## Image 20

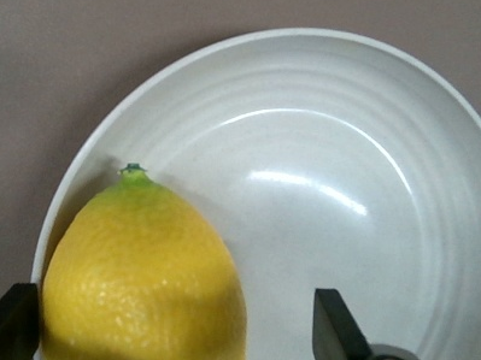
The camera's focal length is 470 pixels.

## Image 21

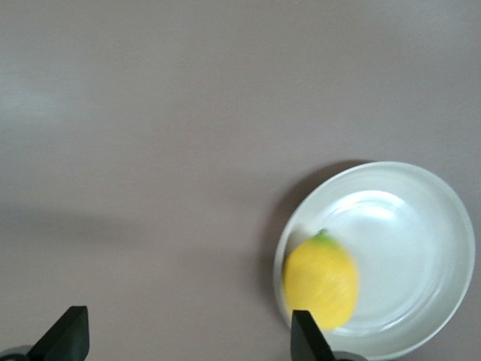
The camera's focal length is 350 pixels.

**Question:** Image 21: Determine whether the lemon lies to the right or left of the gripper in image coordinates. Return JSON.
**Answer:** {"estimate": "right"}

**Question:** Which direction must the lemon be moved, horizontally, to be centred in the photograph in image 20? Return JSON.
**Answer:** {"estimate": "right"}

